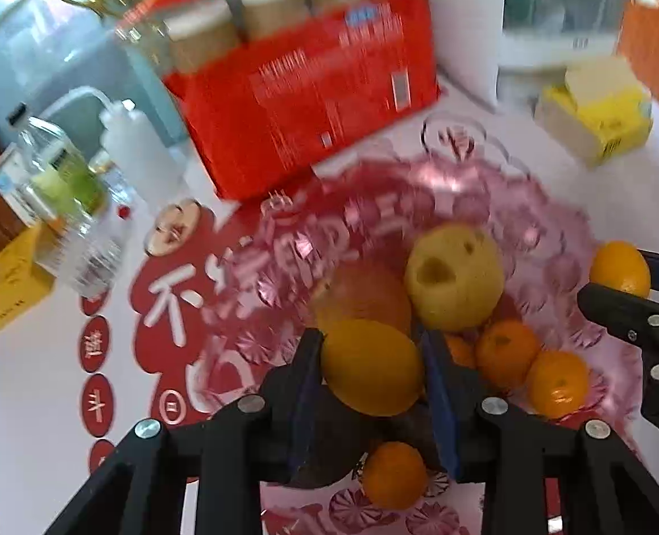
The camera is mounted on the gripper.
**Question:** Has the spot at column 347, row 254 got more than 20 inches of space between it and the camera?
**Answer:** nope

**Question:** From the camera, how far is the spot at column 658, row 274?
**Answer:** 4.3 inches

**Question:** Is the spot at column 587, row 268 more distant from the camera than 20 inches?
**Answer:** nope

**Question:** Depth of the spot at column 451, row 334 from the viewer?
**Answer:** 8.2 inches

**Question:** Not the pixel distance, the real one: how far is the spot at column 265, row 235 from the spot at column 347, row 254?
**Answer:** 2.6 inches

